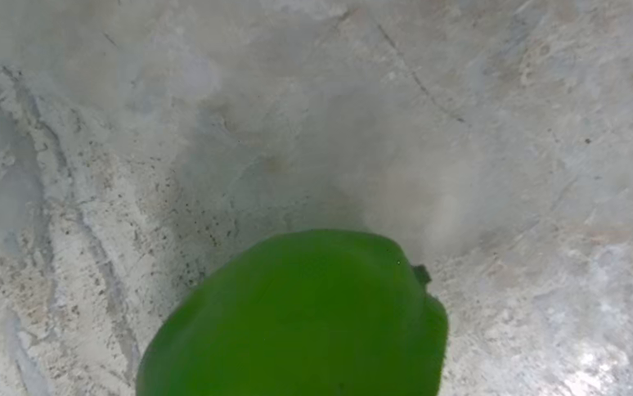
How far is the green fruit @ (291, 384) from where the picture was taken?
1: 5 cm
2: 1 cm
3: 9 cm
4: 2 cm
3
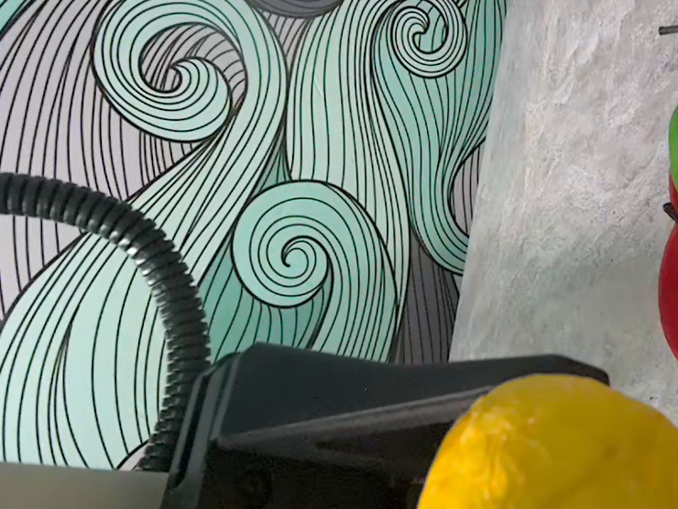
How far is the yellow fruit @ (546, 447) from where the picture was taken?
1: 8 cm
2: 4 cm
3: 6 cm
1
